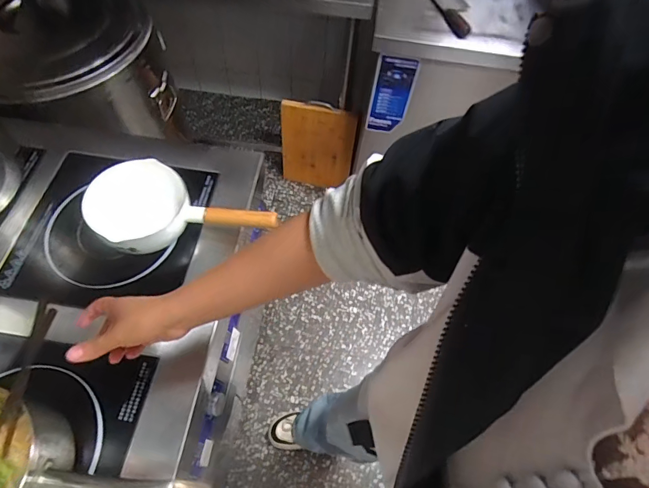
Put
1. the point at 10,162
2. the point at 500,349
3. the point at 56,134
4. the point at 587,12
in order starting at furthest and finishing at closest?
the point at 56,134 > the point at 10,162 > the point at 500,349 > the point at 587,12

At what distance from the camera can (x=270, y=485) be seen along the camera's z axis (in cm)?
121.1

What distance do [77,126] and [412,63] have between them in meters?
0.821

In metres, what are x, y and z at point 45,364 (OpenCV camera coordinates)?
(-0.417, 0.179, 0.606)

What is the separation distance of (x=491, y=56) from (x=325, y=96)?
108.3 centimetres

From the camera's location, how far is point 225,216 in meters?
0.684

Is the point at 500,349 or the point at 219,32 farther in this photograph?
the point at 219,32

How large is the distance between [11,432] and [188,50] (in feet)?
5.093

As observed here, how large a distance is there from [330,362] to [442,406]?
118.8cm

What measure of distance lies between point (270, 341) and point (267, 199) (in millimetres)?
594

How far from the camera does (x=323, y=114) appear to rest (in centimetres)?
144.2

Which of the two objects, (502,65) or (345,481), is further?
(345,481)

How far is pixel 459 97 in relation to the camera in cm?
122.4

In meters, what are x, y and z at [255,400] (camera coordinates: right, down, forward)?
(-0.224, 0.508, 1.314)

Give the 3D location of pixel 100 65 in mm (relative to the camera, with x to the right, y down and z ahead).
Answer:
(-541, -431, 979)

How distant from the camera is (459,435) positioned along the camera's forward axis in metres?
0.233

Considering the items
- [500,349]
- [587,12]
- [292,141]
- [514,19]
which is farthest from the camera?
[292,141]

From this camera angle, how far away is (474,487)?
26.6 centimetres

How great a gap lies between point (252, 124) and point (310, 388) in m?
1.194

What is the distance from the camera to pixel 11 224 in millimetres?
805

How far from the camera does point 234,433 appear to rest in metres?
1.253

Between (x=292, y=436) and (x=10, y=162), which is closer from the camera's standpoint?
(x=10, y=162)

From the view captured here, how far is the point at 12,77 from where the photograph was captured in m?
0.964
